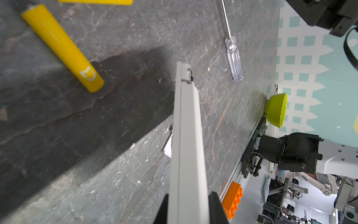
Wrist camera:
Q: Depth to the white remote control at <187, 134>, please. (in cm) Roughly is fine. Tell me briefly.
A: The camera is 9 centimetres from the white remote control at <187, 134>.
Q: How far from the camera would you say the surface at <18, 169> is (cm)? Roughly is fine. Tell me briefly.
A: I'd estimate 9 centimetres.
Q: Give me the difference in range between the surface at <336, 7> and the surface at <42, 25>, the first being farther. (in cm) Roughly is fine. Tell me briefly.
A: Just about 8 centimetres.
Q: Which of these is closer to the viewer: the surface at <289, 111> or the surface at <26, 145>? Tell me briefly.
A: The surface at <26, 145> is the nearer one.
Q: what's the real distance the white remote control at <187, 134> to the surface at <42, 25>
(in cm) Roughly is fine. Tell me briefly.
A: approx 8 centimetres
